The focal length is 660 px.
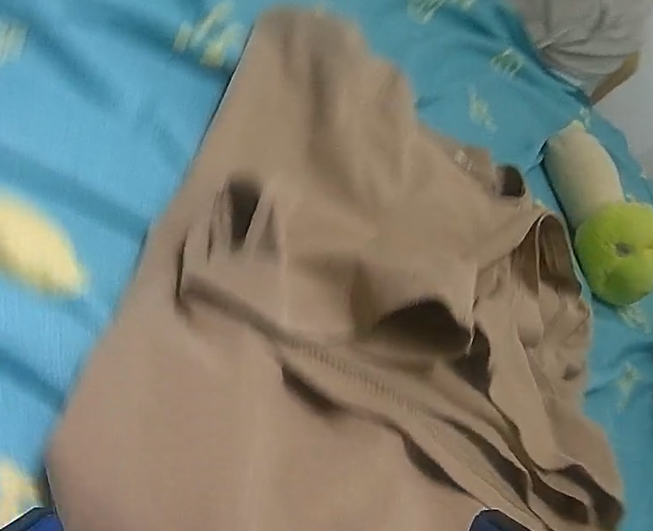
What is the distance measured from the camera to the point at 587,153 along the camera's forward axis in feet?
2.229

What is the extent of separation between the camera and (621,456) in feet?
1.614

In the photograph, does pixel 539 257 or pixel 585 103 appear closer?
pixel 539 257

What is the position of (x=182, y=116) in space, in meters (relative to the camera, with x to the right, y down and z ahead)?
(-0.068, -0.073, 0.306)

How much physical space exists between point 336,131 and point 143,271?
0.149m

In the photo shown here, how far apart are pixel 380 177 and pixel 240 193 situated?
9.4 cm

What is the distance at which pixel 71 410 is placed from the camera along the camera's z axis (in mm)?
178

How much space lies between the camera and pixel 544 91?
910 mm

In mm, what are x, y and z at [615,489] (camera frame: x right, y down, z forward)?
(155, 112, 305)

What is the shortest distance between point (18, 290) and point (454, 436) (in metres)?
0.183

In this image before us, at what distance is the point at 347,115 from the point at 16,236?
0.199 m

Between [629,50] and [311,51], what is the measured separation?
99.1cm

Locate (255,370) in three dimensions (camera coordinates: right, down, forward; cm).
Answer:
(-2.5, 3.7, 22.8)

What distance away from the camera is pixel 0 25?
28.0cm

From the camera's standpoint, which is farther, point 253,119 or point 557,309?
point 557,309

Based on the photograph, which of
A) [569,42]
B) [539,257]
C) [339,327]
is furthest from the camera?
[569,42]

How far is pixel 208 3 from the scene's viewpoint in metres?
0.376

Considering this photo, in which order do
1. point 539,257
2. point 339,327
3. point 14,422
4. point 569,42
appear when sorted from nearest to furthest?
1. point 14,422
2. point 339,327
3. point 539,257
4. point 569,42

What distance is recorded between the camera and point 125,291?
0.744 ft

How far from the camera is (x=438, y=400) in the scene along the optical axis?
27.0cm

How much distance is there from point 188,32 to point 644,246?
501 mm

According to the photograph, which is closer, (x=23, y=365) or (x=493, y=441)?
(x=23, y=365)

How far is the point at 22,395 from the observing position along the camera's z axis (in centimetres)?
18.5
